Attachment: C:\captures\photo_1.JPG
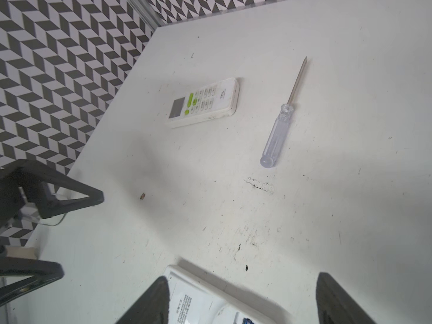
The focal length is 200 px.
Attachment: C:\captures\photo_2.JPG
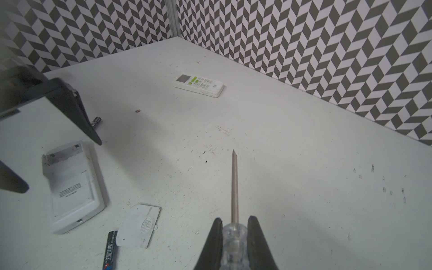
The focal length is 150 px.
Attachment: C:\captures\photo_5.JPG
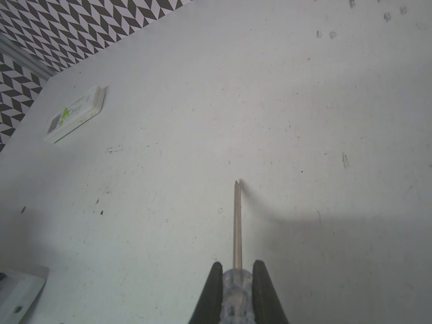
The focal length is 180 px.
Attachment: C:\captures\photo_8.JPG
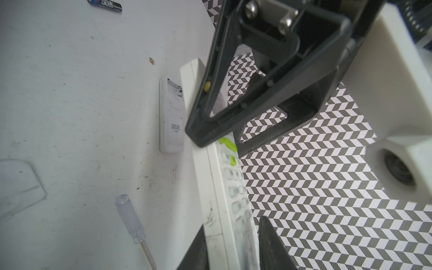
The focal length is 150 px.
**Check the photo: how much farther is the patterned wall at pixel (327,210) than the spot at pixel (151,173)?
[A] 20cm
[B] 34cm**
A

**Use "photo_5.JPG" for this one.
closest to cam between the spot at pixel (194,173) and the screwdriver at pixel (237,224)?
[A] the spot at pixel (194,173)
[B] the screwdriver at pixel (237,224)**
B

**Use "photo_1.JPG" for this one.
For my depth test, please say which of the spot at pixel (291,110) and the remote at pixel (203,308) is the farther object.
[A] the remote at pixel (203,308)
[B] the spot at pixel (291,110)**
B

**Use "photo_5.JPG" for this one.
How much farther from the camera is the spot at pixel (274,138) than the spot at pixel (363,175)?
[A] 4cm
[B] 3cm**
A

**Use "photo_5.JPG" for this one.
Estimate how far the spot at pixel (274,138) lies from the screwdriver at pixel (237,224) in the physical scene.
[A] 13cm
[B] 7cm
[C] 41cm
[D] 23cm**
B

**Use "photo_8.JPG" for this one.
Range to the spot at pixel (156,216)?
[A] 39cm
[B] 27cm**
B

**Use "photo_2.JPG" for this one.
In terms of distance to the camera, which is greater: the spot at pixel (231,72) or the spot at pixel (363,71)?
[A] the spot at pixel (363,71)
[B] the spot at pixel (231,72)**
B

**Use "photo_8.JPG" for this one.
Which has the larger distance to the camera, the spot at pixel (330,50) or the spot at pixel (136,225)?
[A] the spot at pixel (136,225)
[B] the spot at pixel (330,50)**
A

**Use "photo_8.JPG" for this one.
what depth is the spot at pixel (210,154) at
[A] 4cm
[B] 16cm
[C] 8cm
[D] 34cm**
C

